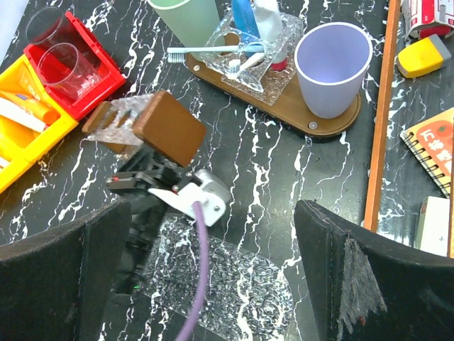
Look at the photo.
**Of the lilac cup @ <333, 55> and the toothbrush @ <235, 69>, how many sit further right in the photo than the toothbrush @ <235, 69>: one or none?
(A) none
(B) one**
B

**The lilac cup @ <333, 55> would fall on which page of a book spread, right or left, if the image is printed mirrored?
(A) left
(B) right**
A

